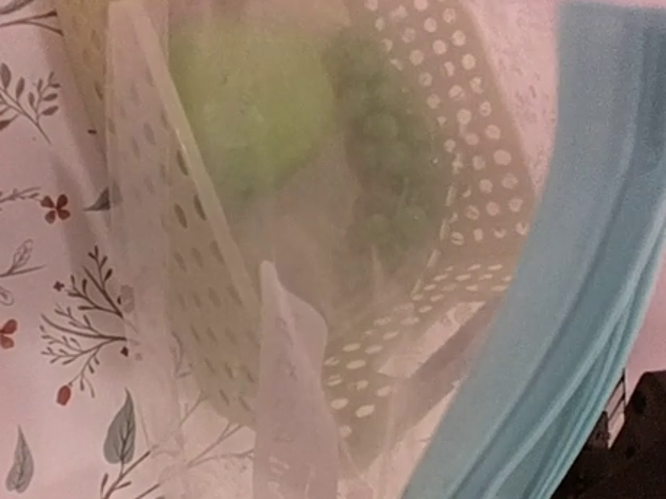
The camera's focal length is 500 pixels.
- the surface at (206, 448) distance from lens: 20.2 centimetres.
- the surface at (610, 322) depth value: 7.7 centimetres.
- the surface at (22, 482) z distance from camera: 15.1 centimetres.
